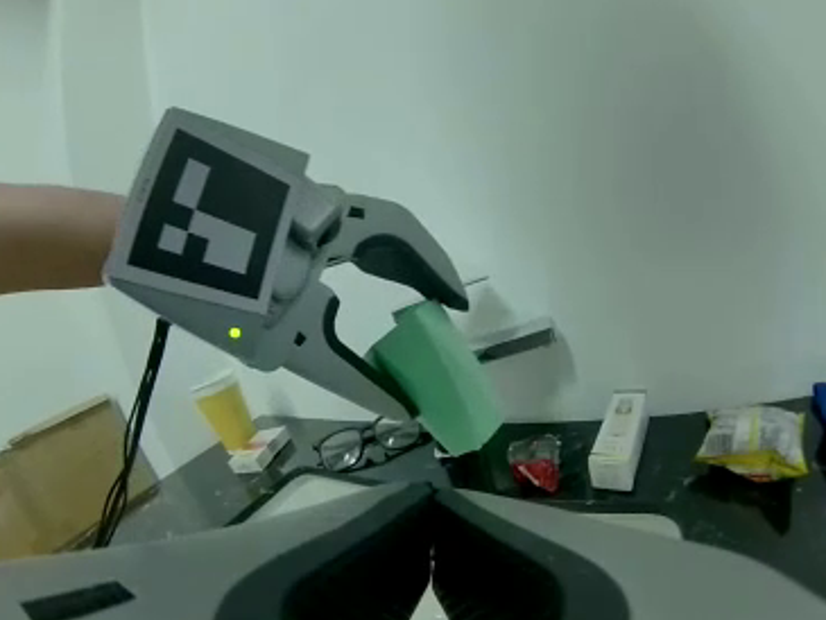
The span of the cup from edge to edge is 52 millimetres.
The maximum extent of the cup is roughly 97 millimetres.
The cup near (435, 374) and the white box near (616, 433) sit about 170 millimetres from each other.
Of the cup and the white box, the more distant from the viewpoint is the white box.
